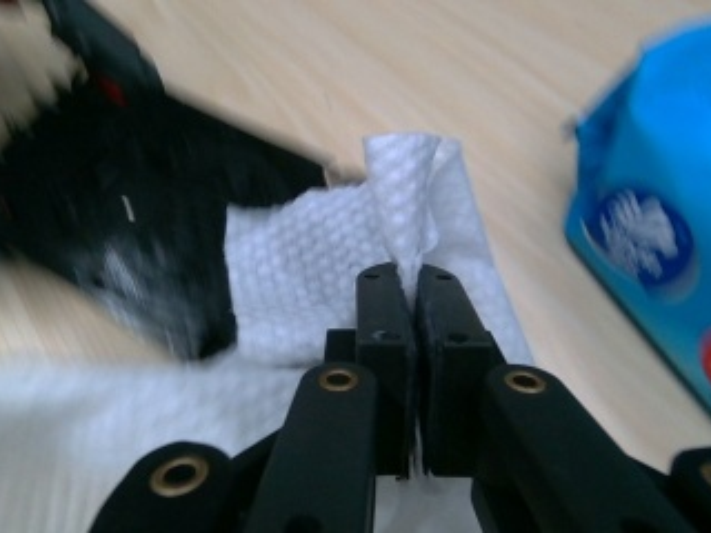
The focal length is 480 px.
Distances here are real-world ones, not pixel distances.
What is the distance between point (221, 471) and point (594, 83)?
9.07 inches

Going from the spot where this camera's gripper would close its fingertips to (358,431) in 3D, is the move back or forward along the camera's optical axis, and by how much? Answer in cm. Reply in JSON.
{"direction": "back", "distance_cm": 5.5}

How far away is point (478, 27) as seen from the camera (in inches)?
9.37

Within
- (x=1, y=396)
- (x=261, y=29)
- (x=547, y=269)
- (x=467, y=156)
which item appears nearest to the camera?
(x=1, y=396)

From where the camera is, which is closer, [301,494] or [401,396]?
[301,494]

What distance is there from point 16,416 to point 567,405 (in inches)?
5.54

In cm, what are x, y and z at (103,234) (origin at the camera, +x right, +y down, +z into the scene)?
(-7.3, -0.9, 13.9)

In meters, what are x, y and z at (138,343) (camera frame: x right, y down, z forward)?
(-0.065, 0.023, 0.144)

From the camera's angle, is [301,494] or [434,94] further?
[434,94]

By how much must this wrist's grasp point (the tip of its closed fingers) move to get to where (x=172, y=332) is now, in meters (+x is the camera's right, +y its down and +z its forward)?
(-0.055, 0.010, 0.010)

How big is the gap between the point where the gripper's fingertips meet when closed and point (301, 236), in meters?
0.026

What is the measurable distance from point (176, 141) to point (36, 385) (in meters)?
0.082

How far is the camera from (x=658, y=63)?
0.127 meters

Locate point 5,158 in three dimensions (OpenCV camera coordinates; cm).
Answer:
(-10.6, -3.3, 14.5)

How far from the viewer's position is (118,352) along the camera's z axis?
0.142m

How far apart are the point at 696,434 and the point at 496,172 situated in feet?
0.348

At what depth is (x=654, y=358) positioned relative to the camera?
0.145 meters

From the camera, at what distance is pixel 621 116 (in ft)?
0.429

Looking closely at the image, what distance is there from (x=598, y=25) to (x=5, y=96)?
0.912 feet

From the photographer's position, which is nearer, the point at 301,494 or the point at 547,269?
the point at 301,494

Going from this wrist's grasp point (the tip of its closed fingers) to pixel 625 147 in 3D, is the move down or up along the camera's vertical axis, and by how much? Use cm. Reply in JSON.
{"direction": "up", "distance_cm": 3.9}

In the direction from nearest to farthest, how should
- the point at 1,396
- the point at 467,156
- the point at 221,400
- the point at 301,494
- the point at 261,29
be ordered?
the point at 301,494 → the point at 221,400 → the point at 1,396 → the point at 467,156 → the point at 261,29

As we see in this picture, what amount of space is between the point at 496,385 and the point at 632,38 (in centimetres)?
24.4

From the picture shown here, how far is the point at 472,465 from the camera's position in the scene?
7.3cm

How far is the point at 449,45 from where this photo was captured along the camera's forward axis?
0.754 feet

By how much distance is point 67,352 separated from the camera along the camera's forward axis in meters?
0.142

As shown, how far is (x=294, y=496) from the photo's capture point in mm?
48
